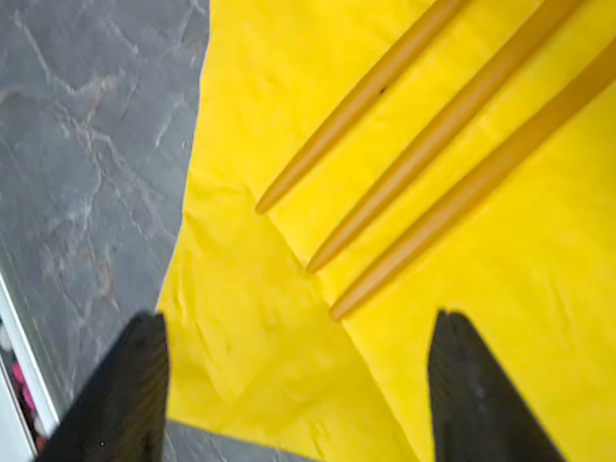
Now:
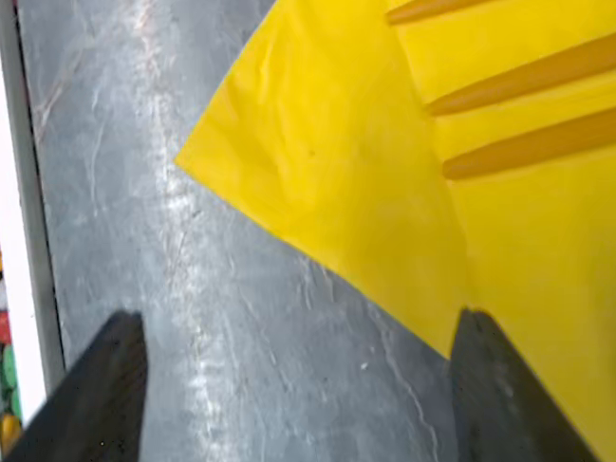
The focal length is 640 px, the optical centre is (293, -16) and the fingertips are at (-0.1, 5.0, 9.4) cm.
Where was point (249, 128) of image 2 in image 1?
[180, 350]
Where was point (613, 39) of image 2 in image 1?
[414, 146]
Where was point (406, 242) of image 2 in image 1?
[319, 391]
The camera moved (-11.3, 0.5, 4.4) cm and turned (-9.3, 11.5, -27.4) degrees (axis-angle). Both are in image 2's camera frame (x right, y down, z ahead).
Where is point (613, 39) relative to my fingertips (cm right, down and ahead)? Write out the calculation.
Match in image 1: (414, 146)
Lens distortion: small
Without the rotation = (414, 146) rotated by (9.3, -11.5, 27.4) degrees = (226, 48)
Disparity in x = 226 - 613 = -387 px
Pixels from centre = 226 - 293 = -67 px
Depth = (focal length * move right - pixels from centre * move ahead) / disparity = (640 * (-11.3) - (-67) * 4.4) / (-387) = (-7232 - (-294.8)) / (-387) = -6937.2 / (-387) = 17.9 cm
Right of the camera = (x - centre x) * depth / focal length = (613 - 293) * 17.9 / 640 = 8.9 cm
Down from the camera = (y - centre y) * depth / focal length = (39 - (-16)) * 17.9 / 640 = 1.5 cm
From the fingertips = (right, down, depth) - fingertips = (8.9, 1.5, 17.9) - (-0.1, 5.0, 9.4) = (9.0, -3.5, 8.5) cm
Between the fingers? no
